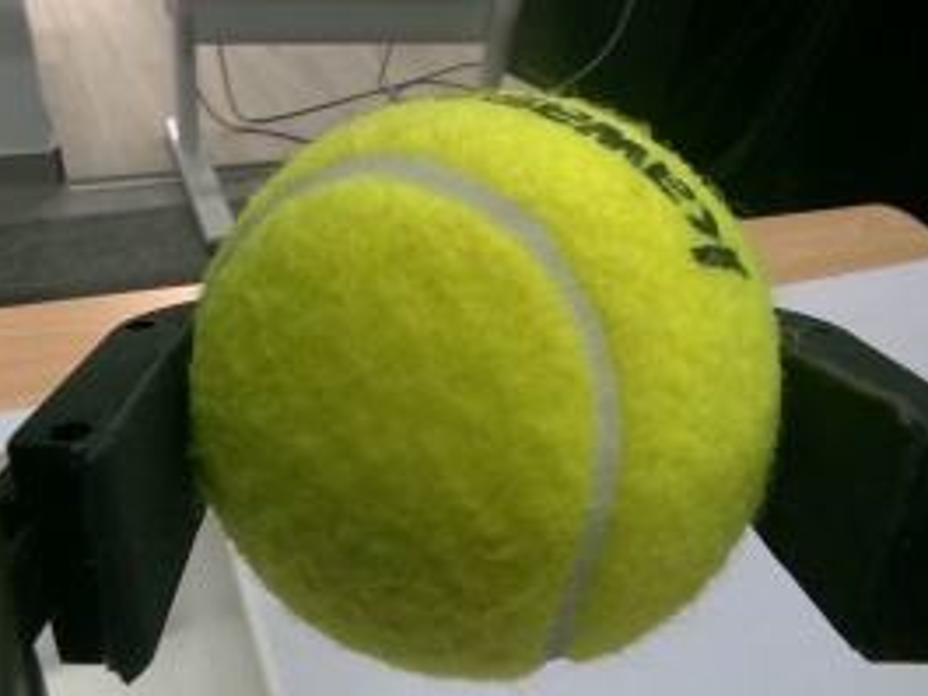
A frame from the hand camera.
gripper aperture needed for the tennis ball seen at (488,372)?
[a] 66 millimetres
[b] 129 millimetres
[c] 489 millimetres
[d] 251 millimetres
a
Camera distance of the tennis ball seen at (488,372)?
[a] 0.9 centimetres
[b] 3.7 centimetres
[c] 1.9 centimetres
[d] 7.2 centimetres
d
